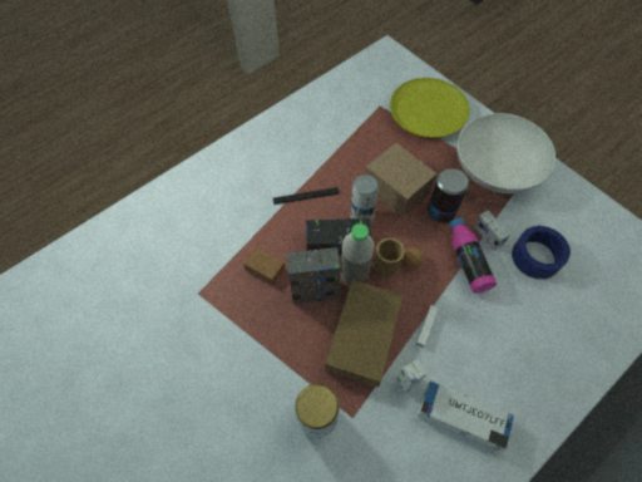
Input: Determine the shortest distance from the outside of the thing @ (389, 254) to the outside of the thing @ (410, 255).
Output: 0.9cm
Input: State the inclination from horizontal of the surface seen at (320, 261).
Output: 0°
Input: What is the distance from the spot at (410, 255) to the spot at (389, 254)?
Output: 5.1cm
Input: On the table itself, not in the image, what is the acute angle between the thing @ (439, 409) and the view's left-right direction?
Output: 23°
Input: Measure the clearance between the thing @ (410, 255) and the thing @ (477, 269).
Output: 7.1cm
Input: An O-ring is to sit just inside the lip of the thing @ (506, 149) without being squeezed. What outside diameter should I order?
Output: 21.3cm
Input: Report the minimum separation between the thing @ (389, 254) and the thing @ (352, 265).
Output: 1.3cm
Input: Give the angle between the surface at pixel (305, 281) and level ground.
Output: 90°
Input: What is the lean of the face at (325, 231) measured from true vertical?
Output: 90°
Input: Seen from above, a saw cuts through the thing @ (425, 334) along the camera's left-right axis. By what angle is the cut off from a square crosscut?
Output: 25°
